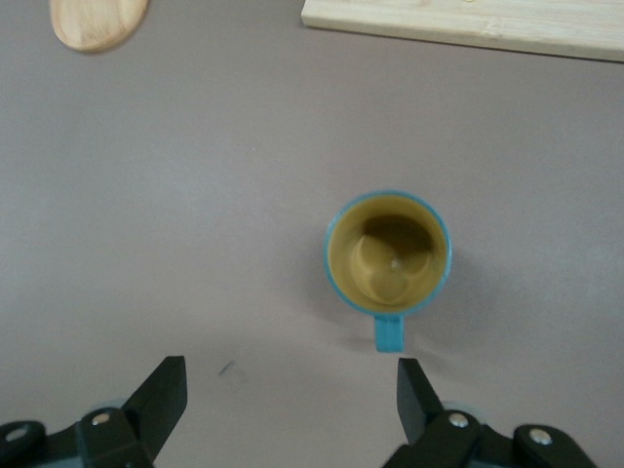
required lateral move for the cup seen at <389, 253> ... right
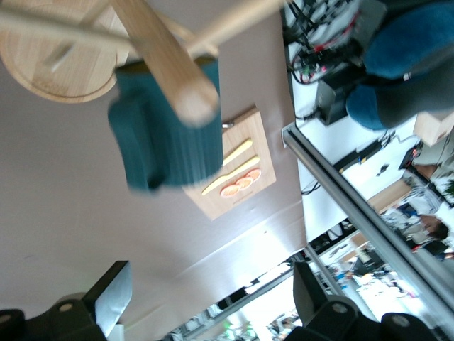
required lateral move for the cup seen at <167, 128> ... left
